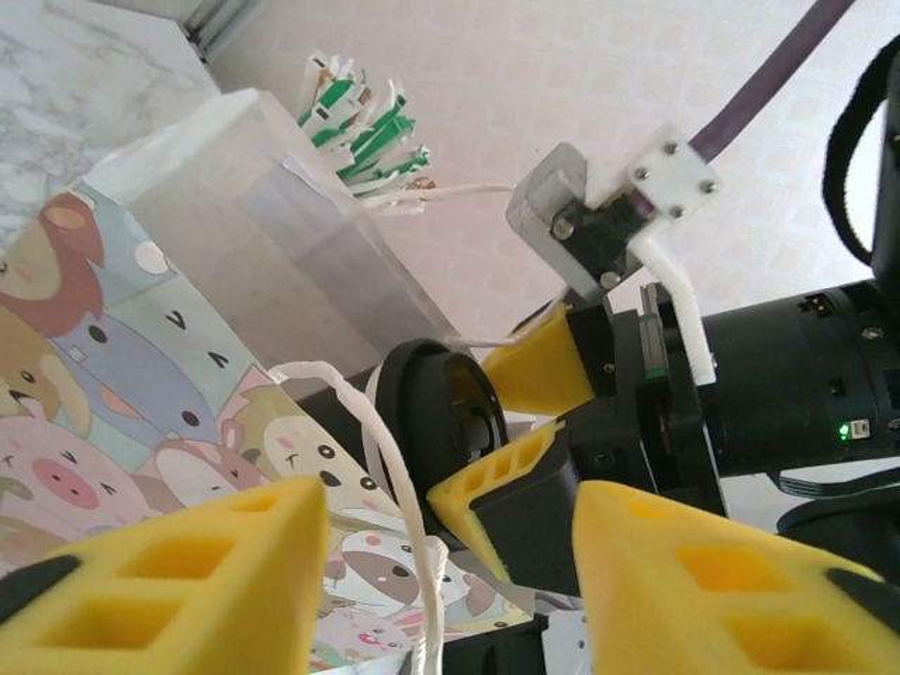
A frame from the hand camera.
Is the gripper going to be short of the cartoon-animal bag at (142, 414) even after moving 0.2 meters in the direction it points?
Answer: No.
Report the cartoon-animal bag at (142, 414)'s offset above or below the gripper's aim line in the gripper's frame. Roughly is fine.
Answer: Down: 0.04 meters.
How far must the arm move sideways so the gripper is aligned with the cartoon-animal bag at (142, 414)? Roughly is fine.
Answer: Left: 0.11 meters.
